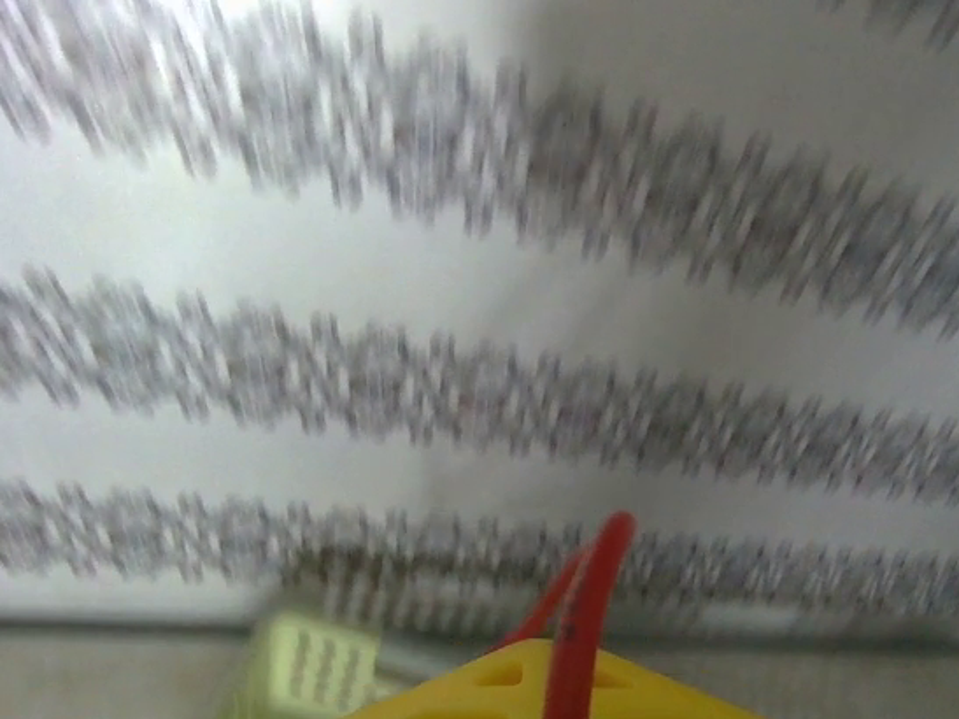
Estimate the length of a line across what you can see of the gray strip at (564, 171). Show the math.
Physical span: about 6.8 cm
Endpoints: (549, 240), (582, 89)
Apparent span = sqrt((582 - 549)^2 + (240 - 89)^2) = 155 px
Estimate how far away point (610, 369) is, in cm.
39.3
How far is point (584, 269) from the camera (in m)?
0.349
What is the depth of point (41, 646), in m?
0.410
